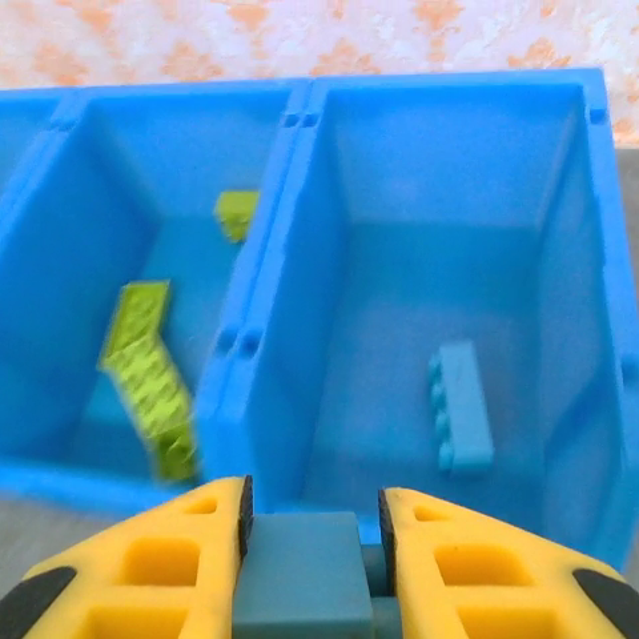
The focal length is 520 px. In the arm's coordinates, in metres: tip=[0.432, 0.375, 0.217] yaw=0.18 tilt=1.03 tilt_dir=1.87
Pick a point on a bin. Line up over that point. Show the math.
Bin: at (277, 313)
Spot straight below the gripper: (324, 510)
Gap right in the image ≈ -0.037 m
Gap up in the image ≈ 0.102 m
Image right, in the arm's axes = (cos(yaw), sin(yaw)) = (cos(0.18), sin(0.18)) = (0.984, 0.179)
Image up, in the arm's axes = (-sin(yaw), cos(yaw)) = (-0.179, 0.984)
Move = gap right × image right + gap up × image up = -0.037 × (0.984, 0.179) + 0.102 × (-0.179, 0.984) = (-0.055, 0.094) m
New position = tip + move = (0.432, 0.375) + (-0.055, 0.094) = (0.377, 0.469) m
Length of the move = √((-0.055)² + 0.094²) = 0.109 m
Already lined up (within 0.02 m)? 0.109 ≥ 0.02, so no
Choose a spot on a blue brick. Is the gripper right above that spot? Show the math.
Blue brick: at (304, 575)
Spot straight below the gripper: (324, 510)
Gap right in the image ≈ 0.002 m
Gap up in the image ≈ -0.014 m
Image right, in the arm's axes = (cos(yaw), sin(yaw)) = (cos(0.18), sin(0.18)) = (0.984, 0.179)
Image up, in the arm's axes = (-sin(yaw), cos(yaw)) = (-0.179, 0.984)
Move = gap right × image right + gap up × image up = 0.002 × (0.984, 0.179) + (-0.014) × (-0.179, 0.984) = (0.004, -0.013) m
New position = tip + move = (0.432, 0.375) + (0.004, -0.013) = (0.436, 0.362) m
Length of the move = √(0.004² + (-0.013)²) = 0.014 m
Lined up (within 0.02 m)? 0.014 < 0.02, so yes
